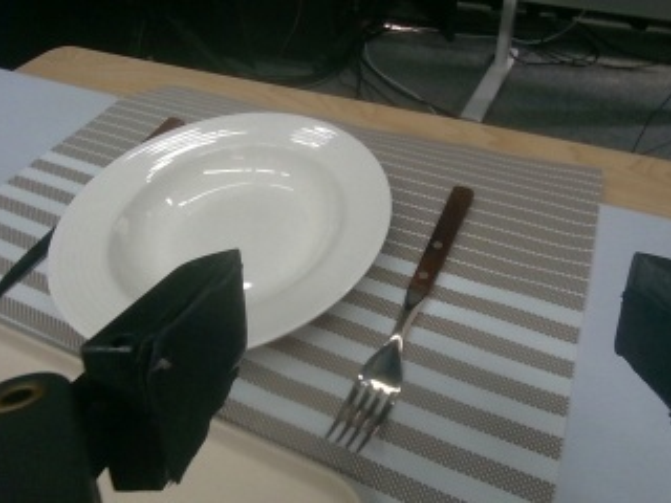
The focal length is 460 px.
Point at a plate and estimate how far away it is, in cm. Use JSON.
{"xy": [263, 183], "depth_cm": 34.1}
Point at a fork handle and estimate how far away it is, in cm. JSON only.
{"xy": [458, 204], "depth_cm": 32.5}
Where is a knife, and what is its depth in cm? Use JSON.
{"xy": [34, 254], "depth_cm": 31.6}
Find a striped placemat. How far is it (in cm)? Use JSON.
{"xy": [468, 447], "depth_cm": 22.6}
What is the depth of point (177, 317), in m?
0.069
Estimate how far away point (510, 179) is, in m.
0.356
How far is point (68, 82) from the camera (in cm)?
50.5
